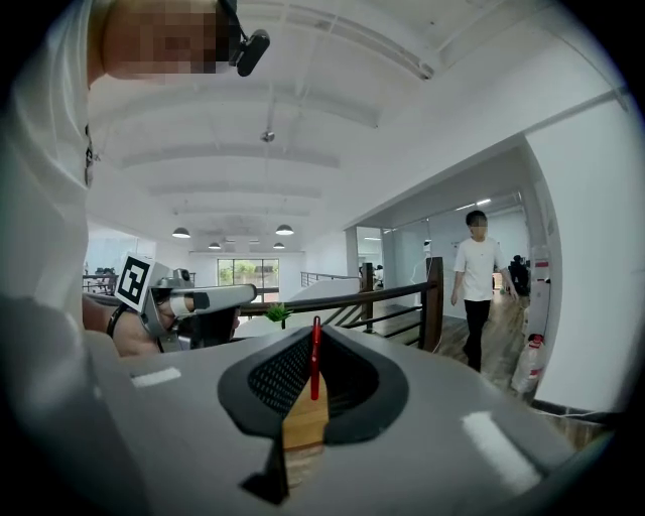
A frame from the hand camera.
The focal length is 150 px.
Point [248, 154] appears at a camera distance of 282.7 centimeters.
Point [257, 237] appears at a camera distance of 684.6 centimeters.
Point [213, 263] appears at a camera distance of 633.6 centimeters.
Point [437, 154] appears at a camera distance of 127.2 centimeters.
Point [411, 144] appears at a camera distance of 157.8 centimeters.
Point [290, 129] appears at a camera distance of 241.9 centimeters.
